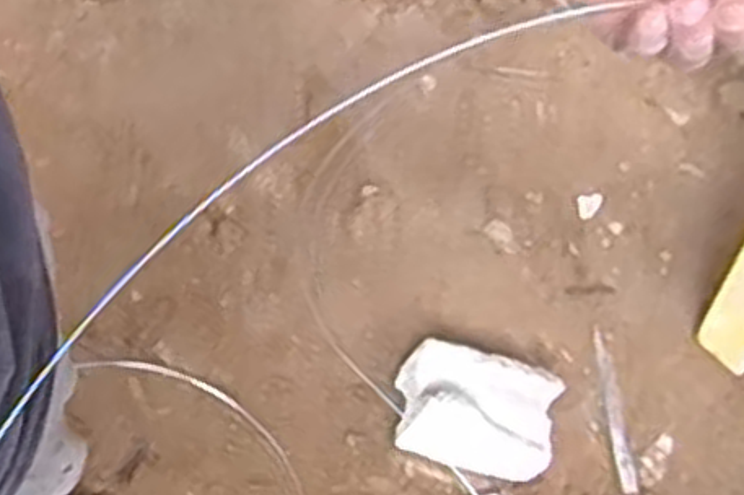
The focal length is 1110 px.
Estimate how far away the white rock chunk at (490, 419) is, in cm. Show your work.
Edges: (394, 388), (552, 430)
Actual size ≈ 21.3 cm
Size in pixels = √((552 - 394)² + (430 - 388)²) = 163 px
Distance = focal length · actual size / size in pixels = 1110 · 21.3 / 163 = 145.0 cm
